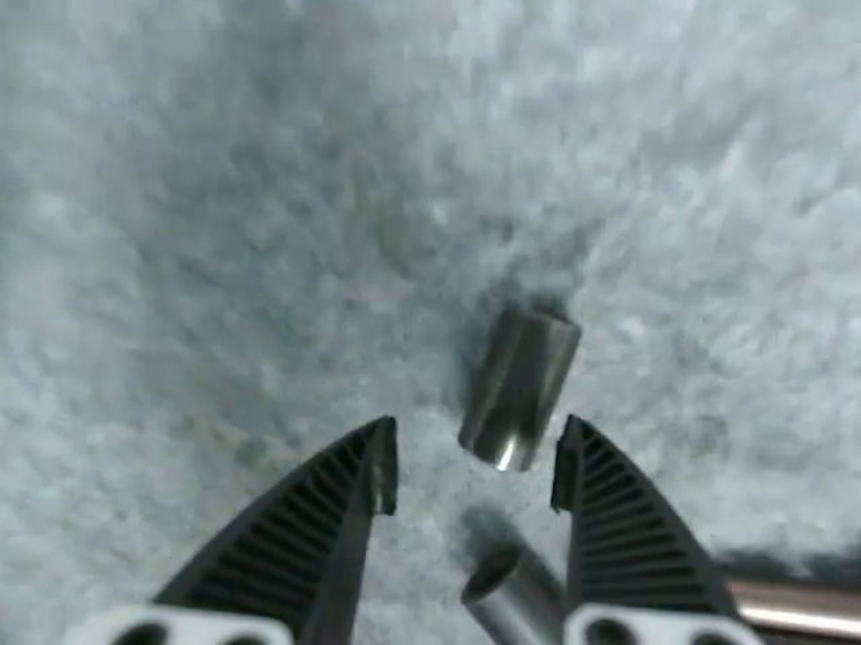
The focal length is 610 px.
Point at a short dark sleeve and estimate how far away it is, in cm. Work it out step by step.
Position in the image: (519, 386)
Opposite edges: (486, 462), (546, 311)
Size in pixels = √((546 - 486)² + (462 - 311)²) = 162 px
Physical size ≈ 3.7 cm
Distance from the camera = focal length · physical size / size in pixels = 610 · 3.7 / 162 = 13.9 cm
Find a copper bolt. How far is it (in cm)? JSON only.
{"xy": [797, 605], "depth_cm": 13.0}
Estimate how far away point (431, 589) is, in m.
0.153
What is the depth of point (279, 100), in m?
0.152
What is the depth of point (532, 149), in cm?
14.3
